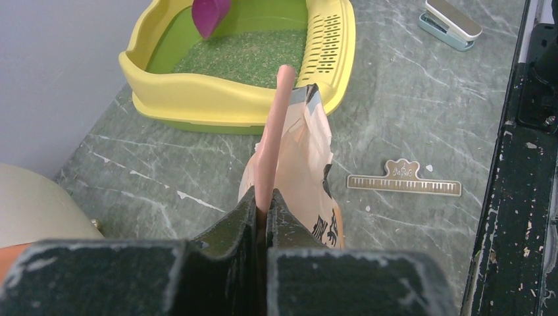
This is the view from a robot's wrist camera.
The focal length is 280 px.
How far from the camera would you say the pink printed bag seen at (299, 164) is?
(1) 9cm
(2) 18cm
(2)
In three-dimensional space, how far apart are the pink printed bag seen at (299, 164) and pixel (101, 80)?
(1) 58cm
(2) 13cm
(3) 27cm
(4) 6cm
(1)
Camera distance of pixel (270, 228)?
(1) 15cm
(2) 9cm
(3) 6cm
(2)
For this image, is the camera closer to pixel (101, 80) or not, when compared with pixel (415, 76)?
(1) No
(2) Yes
(1)
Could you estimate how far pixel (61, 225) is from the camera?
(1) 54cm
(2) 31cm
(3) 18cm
(2)
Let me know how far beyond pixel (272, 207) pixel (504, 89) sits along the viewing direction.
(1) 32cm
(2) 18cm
(1)
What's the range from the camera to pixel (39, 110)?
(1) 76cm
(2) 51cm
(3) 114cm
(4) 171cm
(2)
